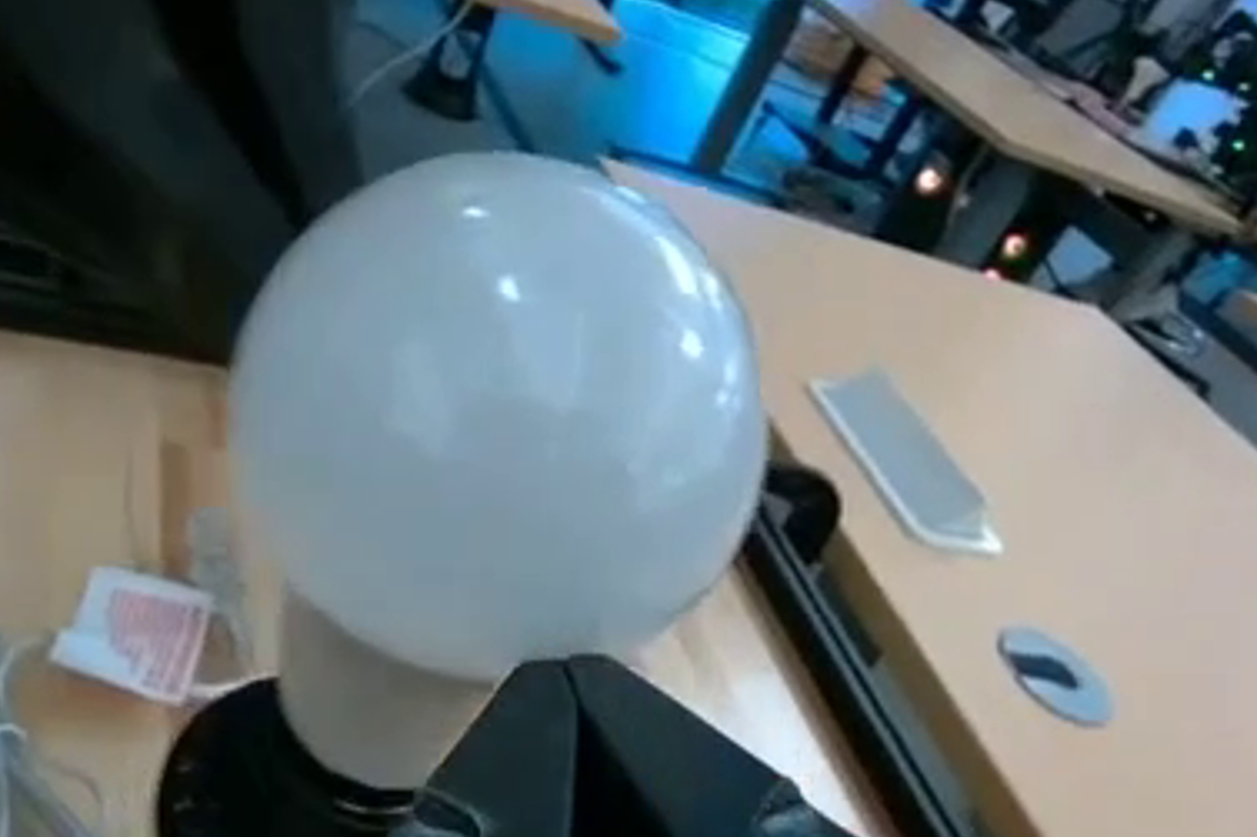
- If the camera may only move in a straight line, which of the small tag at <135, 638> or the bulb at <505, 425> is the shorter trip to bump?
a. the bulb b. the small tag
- a.
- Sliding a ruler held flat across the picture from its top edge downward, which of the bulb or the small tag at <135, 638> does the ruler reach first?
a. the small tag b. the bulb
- b.
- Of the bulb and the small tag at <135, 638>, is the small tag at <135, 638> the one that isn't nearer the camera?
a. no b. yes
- b.
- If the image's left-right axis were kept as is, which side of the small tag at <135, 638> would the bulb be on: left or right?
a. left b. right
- b.
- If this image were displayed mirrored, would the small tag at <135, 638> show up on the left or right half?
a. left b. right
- b.
